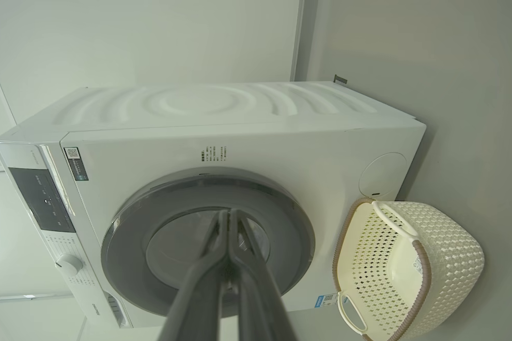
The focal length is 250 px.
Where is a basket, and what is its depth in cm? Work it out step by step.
Position in the image: (408, 257)
Edge pixels: (348, 325), (441, 212)
Apparent size = sqrt((441 - 348)^2 + (325 - 212)^2) = 146 px
Physical size ≈ 30.2 cm
Depth = focal length * physical size / apparent size = 250 * 30.2 / 146 = 51.7 cm
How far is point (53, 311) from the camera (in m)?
1.329
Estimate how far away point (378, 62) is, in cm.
61.4
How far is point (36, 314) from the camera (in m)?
1.310
